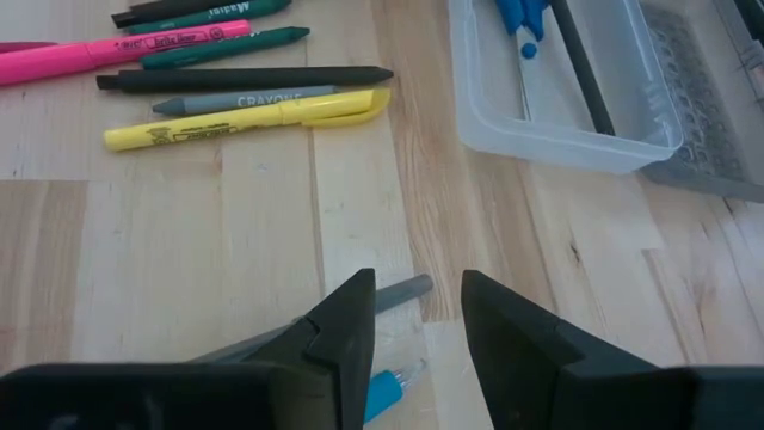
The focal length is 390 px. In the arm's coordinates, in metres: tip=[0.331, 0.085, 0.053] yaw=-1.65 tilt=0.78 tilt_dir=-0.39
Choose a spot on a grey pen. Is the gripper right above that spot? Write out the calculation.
Grey pen: at (401, 293)
Spot straight below the gripper: (360, 317)
Gap right in the picture ≈ 0.019 m
Gap up in the picture ≈ 0.012 m
Picture right, in the arm's axes = (cos(yaw), sin(yaw)) = (cos(-1.65), sin(-1.65)) = (-0.079, -0.997)
Picture up, in the arm's axes = (-sin(yaw), cos(yaw)) = (0.997, -0.079)
Move = gap right × picture right + gap up × picture up = 0.019 × (-0.079, -0.997) + 0.012 × (0.997, -0.079) = (0.010, -0.020) m
Goal = tip + move = (0.331, 0.085) + (0.010, -0.020) = (0.341, 0.065) m
Distance to move = √(0.010² + (-0.020)²) = 0.022 m
Lined up (within 0.02 m)? 0.022 ≥ 0.02, so no
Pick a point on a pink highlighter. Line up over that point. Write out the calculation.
Pink highlighter: at (118, 59)
Spot straight below the gripper: (360, 317)
Gap right in the picture ≈ -0.119 m
Gap up in the picture ≈ 0.113 m
Picture right, in the arm's axes = (cos(yaw), sin(yaw)) = (cos(-1.65), sin(-1.65)) = (-0.079, -0.997)
Picture up, in the arm's axes = (-sin(yaw), cos(yaw)) = (0.997, -0.079)
Move = gap right × picture right + gap up × picture up = -0.119 × (-0.079, -0.997) + 0.113 × (0.997, -0.079) = (0.122, 0.110) m
Goal = tip + move = (0.331, 0.085) + (0.122, 0.110) = (0.453, 0.195) m
Distance to move = √(0.122² + 0.110²) = 0.164 m
Lined up to begin with (within 0.02 m)? 0.164 ≥ 0.02, so no
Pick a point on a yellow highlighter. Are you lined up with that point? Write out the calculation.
Yellow highlighter: at (245, 120)
Spot straight below the gripper: (360, 317)
Gap right in the picture ≈ -0.060 m
Gap up in the picture ≈ 0.090 m
Picture right, in the arm's axes = (cos(yaw), sin(yaw)) = (cos(-1.65), sin(-1.65)) = (-0.079, -0.997)
Picture up, in the arm's axes = (-sin(yaw), cos(yaw)) = (0.997, -0.079)
Move = gap right × picture right + gap up × picture up = -0.060 × (-0.079, -0.997) + 0.090 × (0.997, -0.079) = (0.094, 0.053) m
Goal = tip + move = (0.331, 0.085) + (0.094, 0.053) = (0.425, 0.138) m
Distance to move = √(0.094² + 0.053²) = 0.108 m
Lined up (within 0.02 m)? 0.108 ≥ 0.02, so no
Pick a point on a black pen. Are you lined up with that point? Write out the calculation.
Black pen: at (245, 81)
Spot straight below the gripper: (360, 317)
Gap right in the picture ≈ -0.063 m
Gap up in the picture ≈ 0.115 m
Picture right, in the arm's axes = (cos(yaw), sin(yaw)) = (cos(-1.65), sin(-1.65)) = (-0.079, -0.997)
Picture up, in the arm's axes = (-sin(yaw), cos(yaw)) = (0.997, -0.079)
Move = gap right × picture right + gap up × picture up = -0.063 × (-0.079, -0.997) + 0.115 × (0.997, -0.079) = (0.120, 0.054) m
Goal = tip + move = (0.331, 0.085) + (0.120, 0.054) = (0.451, 0.139) m
Distance to move = √(0.120² + 0.054²) = 0.132 m
Lined up (within 0.02 m)? 0.132 ≥ 0.02, so no
